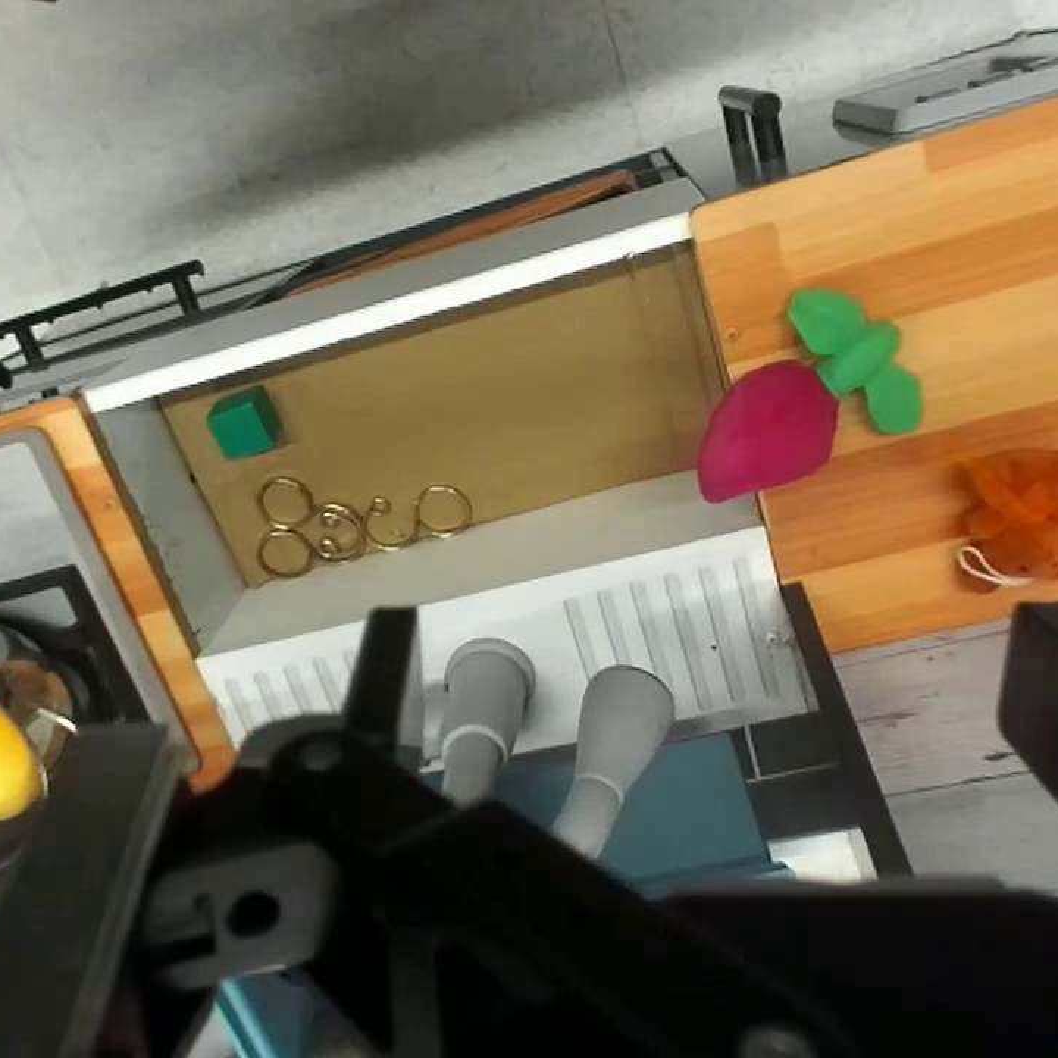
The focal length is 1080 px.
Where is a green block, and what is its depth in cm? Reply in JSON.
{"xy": [241, 420], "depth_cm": 63.9}
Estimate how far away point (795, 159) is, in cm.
57.4
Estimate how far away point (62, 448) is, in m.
0.591
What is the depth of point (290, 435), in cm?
66.4
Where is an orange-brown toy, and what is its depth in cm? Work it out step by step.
Pixel: (1026, 545)
Opposite edges: (1023, 582), (1030, 449)
Apparent size = √((1030 − 1023)² + (582 − 449)²) = 133 px
Real size ≈ 6.2 cm
Depth = focal length × real size ÷ apparent size = 1080 × 6.2 ÷ 133 = 50.3 cm
